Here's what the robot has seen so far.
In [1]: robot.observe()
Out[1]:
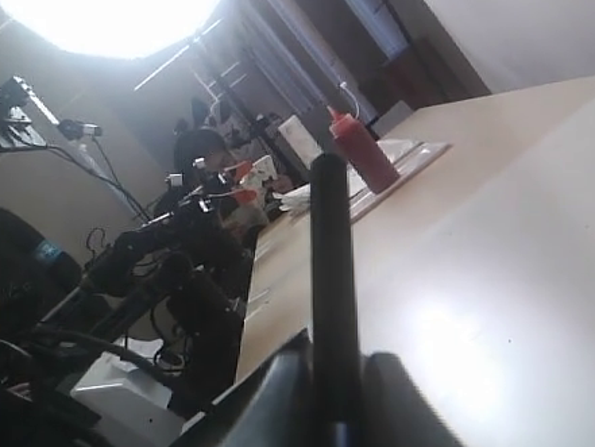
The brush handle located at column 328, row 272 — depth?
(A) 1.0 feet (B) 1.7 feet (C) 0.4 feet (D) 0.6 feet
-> C
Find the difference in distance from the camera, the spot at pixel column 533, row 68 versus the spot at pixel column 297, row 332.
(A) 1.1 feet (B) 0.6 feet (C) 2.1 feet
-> C
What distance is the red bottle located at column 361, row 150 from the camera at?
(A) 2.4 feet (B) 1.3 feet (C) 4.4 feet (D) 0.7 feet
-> C
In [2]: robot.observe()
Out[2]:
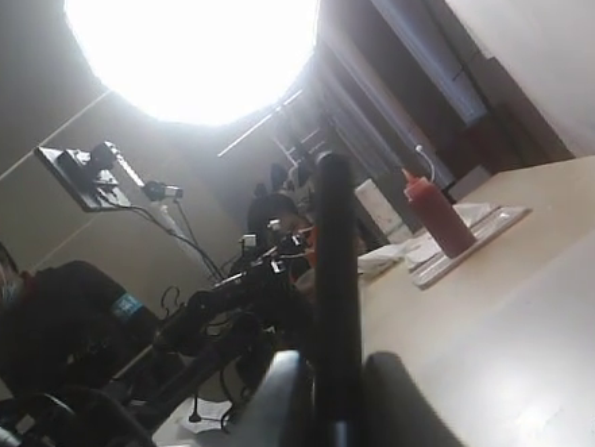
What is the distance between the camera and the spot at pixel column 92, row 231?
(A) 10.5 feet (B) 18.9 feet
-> A
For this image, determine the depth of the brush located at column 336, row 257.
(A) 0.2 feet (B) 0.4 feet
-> B
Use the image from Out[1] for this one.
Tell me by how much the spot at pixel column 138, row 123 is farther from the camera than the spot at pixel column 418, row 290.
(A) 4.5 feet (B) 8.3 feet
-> B
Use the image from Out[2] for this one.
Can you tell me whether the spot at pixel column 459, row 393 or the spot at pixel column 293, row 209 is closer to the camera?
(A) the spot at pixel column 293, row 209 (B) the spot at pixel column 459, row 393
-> B
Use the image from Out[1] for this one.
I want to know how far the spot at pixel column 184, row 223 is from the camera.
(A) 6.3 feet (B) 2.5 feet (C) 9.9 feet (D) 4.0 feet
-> D
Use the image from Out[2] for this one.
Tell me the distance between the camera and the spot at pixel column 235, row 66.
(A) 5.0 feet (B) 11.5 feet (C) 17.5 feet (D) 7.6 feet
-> D
